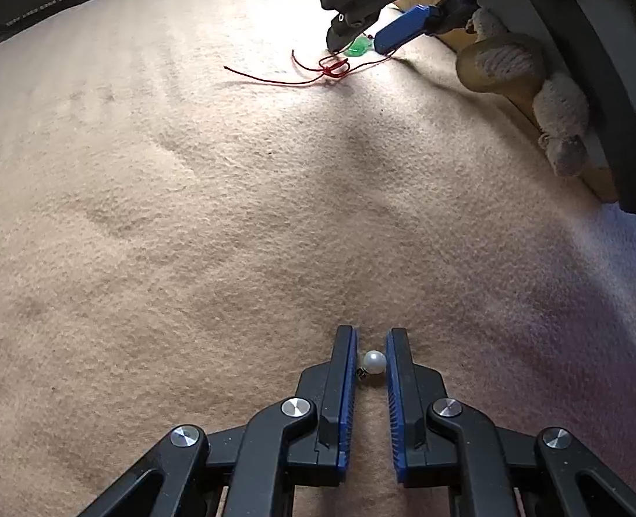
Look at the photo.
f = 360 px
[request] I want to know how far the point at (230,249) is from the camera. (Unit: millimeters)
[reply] Around 135 mm
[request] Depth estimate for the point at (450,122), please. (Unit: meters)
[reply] Around 0.182 m
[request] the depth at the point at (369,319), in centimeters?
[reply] Around 12.7 cm
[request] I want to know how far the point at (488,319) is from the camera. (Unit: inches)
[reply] Around 5.1 in
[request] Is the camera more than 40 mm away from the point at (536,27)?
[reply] Yes
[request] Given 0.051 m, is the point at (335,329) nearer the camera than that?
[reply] No
